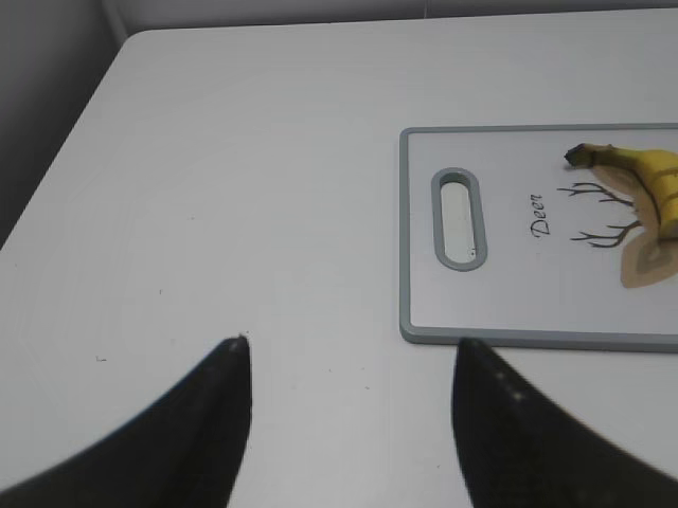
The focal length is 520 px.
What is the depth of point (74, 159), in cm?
52.5
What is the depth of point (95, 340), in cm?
38.7
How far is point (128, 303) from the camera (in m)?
0.406
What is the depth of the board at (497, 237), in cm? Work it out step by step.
Actual size ≈ 18.5 cm
Endpoints: (400, 237), (644, 237)
Size in the image = 644 - 400 = 244 px
Distance from the camera = focal length × actual size / size in the image = 520 × 18.5 / 244 = 39.4 cm
